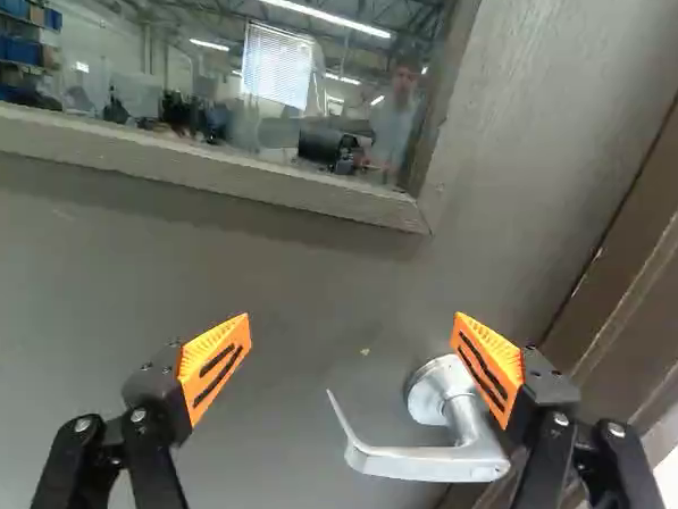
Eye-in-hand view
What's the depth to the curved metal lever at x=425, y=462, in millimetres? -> 188
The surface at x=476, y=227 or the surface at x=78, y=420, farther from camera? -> surface at x=476, y=227
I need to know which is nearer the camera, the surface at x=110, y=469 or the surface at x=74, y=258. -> surface at x=110, y=469
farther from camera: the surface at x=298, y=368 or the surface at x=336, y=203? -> surface at x=298, y=368
